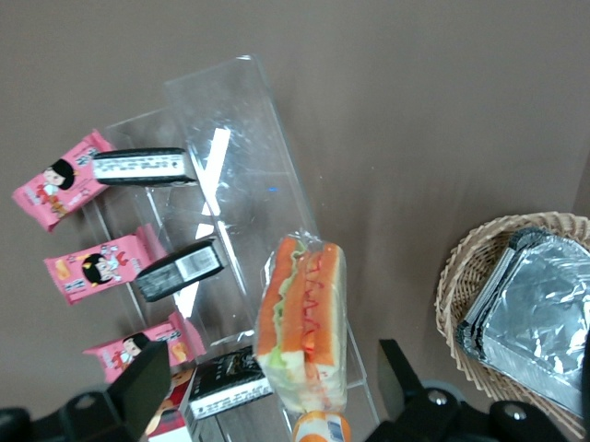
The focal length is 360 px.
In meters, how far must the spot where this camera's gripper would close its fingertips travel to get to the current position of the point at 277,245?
0.140

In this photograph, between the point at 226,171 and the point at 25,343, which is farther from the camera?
the point at 25,343

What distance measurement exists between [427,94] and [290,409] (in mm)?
374

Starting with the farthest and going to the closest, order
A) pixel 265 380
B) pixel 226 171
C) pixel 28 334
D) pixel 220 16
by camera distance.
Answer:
1. pixel 28 334
2. pixel 220 16
3. pixel 265 380
4. pixel 226 171

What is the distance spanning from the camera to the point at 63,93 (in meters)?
0.416

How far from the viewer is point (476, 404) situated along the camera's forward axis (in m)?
0.477

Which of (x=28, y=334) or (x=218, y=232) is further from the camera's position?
(x=28, y=334)

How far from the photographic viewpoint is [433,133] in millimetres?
433

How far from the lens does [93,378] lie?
1.501 ft

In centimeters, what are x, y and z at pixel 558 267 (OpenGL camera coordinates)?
(29.6, -5.3, -40.2)

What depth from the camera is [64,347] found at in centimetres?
45.2

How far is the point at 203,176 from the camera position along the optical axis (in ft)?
0.941

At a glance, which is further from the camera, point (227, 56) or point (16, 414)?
point (227, 56)

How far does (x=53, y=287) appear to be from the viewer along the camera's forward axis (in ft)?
1.453

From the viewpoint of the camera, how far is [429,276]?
1.488 ft

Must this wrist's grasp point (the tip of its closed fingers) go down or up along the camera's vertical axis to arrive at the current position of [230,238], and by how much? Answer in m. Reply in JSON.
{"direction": "up", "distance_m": 0.039}

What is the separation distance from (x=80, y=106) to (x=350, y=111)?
0.322 m

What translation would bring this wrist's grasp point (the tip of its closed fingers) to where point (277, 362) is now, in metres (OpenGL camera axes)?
(-0.002, -0.025, -0.041)

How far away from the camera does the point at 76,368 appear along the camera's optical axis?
1.496 feet

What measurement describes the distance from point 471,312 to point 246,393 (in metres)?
0.254

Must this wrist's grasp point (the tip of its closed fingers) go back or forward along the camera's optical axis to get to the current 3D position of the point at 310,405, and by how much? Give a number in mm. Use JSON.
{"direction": "forward", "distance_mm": 114}

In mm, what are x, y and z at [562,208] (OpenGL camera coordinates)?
(335, 17, -447)

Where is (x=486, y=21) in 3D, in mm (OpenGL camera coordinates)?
(222, 238, -418)

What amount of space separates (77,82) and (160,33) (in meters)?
0.114

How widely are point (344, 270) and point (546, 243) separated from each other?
0.244 meters

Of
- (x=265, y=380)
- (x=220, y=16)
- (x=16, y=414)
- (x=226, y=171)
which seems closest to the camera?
(x=16, y=414)
